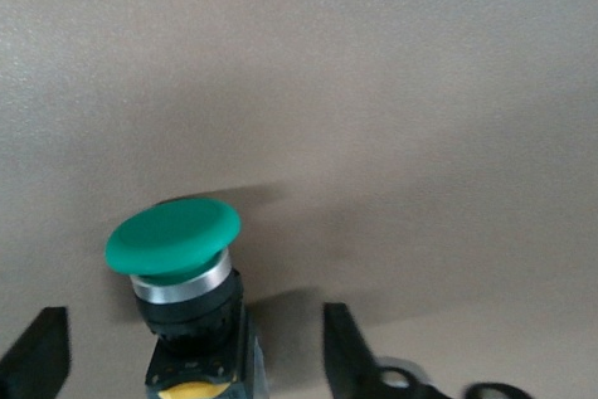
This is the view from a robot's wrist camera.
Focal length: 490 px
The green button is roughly 3.7 cm across.
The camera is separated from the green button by 13.4 cm.
